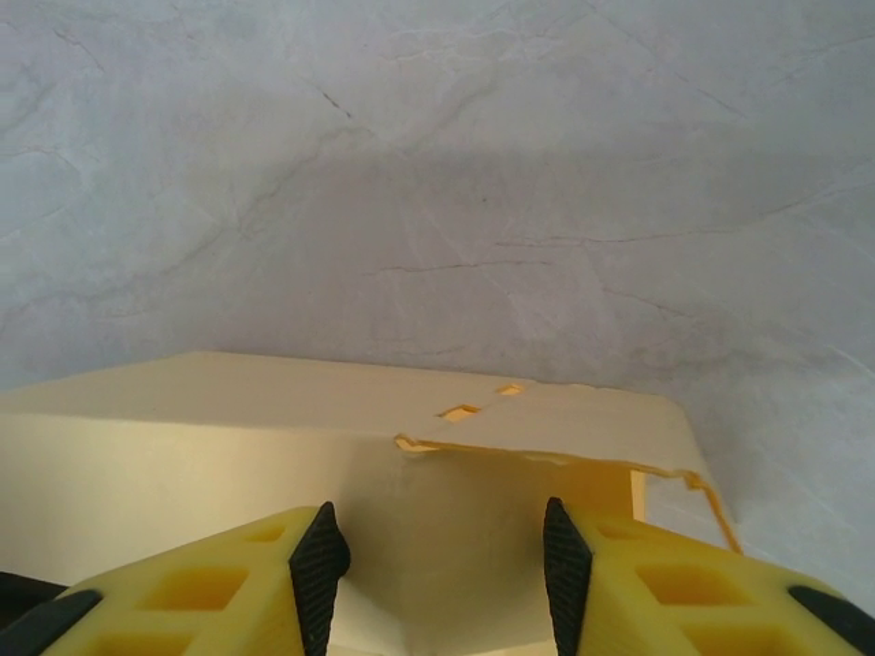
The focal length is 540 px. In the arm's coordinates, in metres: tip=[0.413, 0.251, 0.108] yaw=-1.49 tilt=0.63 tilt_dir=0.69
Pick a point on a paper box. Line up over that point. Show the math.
Paper box: pixel (129, 463)
Spot straight below the gripper: (441, 530)
Gap right in the picture ≈ -0.068 m
Gap up in the picture ≈ 0.008 m
Picture right, in the arm's axes = (cos(yaw), sin(yaw)) = (cos(-1.49), sin(-1.49)) = (0.081, -0.997)
Picture up, in the arm's axes = (-sin(yaw), cos(yaw)) = (0.997, 0.081)
Move = gap right · picture right + gap up · picture up = -0.068 · (0.081, -0.997) + 0.008 · (0.997, 0.081) = (0.002, 0.068) m
New position = tip + move = (0.413, 0.251) + (0.002, 0.068) = (0.415, 0.319) m
Distance to move = √(0.002² + 0.068²) = 0.068 m
Lined up before the move (within 0.02 m)? 0.068 ≥ 0.02, so no
